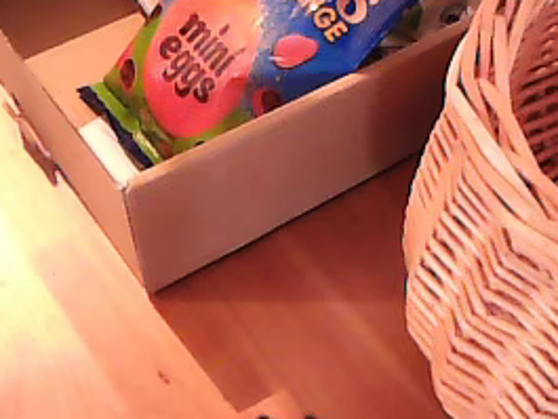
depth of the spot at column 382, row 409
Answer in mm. 339 mm or so.
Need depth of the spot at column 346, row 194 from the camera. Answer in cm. Estimated at 39.7 cm.
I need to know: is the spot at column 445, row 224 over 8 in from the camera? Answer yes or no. yes
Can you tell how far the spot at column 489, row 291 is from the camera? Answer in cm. The depth is 26.2 cm.
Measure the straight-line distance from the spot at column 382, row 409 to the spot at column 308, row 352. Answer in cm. I get 3.5 cm.
